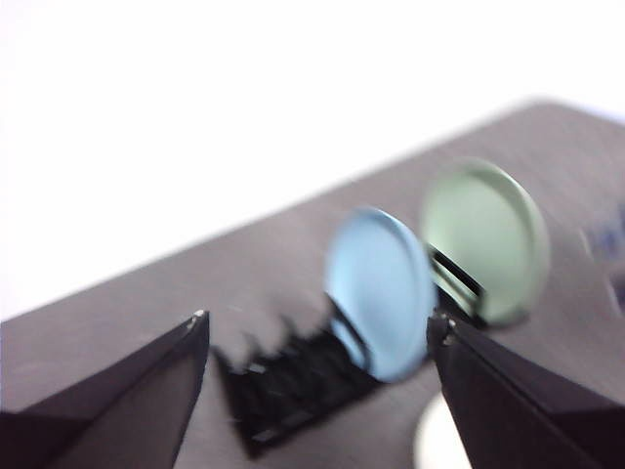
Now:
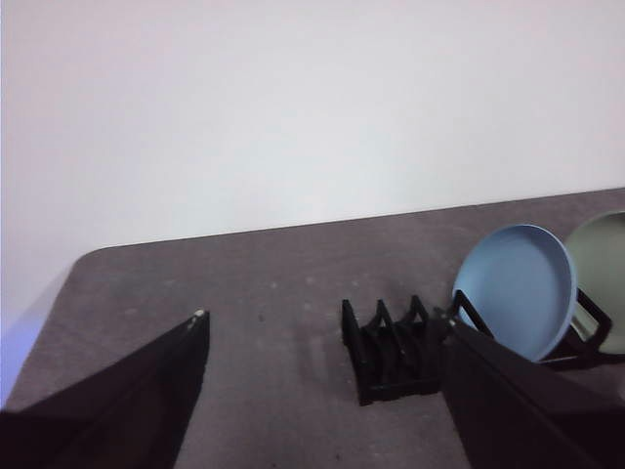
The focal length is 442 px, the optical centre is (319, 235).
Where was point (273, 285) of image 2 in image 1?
[148, 341]
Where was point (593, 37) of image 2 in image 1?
out of view
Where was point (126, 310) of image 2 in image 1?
out of view
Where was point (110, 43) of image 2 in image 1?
out of view
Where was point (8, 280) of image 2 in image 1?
out of view
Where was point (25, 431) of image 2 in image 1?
on the gripper
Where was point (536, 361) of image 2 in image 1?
[411, 358]
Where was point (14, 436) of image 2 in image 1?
on the gripper
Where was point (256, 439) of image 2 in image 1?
out of view
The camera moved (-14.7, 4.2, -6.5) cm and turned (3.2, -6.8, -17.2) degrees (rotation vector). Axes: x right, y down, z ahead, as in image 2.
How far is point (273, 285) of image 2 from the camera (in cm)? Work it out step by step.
In image 1: (148, 341)
Lens distortion: small
Without the rotation = (148, 341) rotated by (-3.2, 6.8, 17.2) degrees = (177, 316)
Shift in x = 177 - 273 = -96 px
Pixels from centre = 177 - 319 = -142 px
Depth = (focal length * move right - pixels from centre * move ahead) / shift = (442 * (-14.7) - (-142) * (-6.5)) / (-96) = (-6497.4 - 923) / (-96) = -7420.4 / (-96) = 77.3 cm
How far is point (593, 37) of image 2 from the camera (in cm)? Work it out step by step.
In image 1: out of view, so can't triangulate
Estimated depth ~ 85.2 cm
